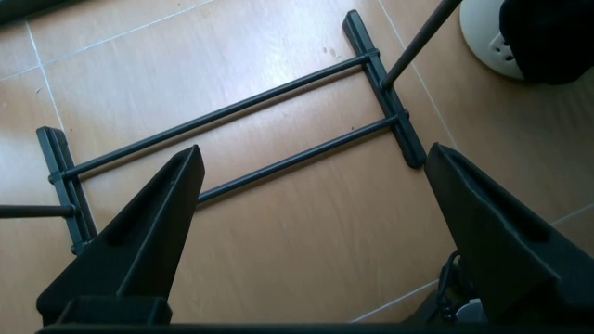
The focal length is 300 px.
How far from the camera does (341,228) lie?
0.647 meters

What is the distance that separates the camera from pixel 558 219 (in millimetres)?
639

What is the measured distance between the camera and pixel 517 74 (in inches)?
26.80

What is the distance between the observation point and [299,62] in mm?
706

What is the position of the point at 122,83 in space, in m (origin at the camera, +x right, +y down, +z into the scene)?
(-0.403, -0.200, 0.705)

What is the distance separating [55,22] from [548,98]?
1194mm

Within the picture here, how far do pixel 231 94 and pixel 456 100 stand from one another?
52.0cm

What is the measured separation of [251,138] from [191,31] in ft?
1.010

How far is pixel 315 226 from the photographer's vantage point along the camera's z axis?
648mm

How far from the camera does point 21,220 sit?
65.9 centimetres

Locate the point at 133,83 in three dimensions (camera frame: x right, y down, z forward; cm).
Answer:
(-37.8, -19.8, 70.5)

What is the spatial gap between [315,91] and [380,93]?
0.150 m

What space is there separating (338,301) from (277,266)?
0.482 feet

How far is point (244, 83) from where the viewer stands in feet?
2.298

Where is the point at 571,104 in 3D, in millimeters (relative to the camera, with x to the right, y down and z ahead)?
(642, -146, 685)

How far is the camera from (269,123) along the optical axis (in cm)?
68.5

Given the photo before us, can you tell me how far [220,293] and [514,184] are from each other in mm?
682

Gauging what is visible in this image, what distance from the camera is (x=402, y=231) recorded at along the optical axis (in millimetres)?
643
